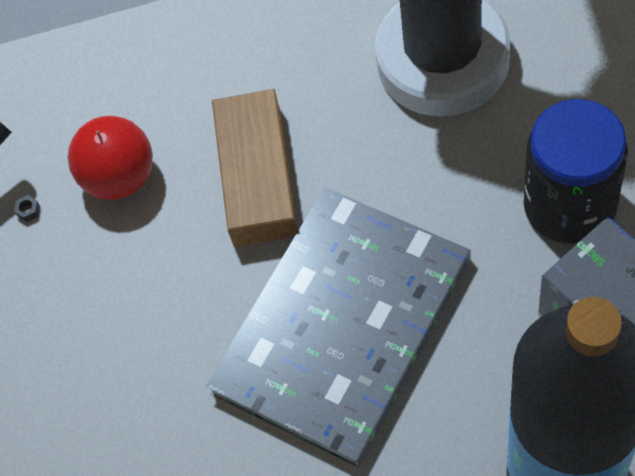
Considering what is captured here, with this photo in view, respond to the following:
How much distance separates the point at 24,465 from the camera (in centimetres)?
108.2

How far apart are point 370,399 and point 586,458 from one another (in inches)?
9.83

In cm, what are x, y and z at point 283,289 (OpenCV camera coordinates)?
(-2.8, 4.2, 110.5)

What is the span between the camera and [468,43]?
1.136 meters

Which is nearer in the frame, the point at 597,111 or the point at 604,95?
the point at 597,111

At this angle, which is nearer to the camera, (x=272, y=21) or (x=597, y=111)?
(x=597, y=111)

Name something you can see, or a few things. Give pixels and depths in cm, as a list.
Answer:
- nut (24,203): 118.5 cm
- bottle (573,394): 78.5 cm

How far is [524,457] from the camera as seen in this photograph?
900mm

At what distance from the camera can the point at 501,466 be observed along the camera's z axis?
1038mm

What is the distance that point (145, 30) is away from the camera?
126.1cm

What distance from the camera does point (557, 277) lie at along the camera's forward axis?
1.019 metres

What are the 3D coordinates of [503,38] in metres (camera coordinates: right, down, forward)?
(0.163, -0.176, 1.171)

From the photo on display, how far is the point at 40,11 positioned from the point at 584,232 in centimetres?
138.5

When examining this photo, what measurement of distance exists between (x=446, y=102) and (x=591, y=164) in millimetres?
181

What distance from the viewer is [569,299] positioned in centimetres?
101.1

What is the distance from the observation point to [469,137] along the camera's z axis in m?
1.171

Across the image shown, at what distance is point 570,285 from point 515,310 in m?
0.088
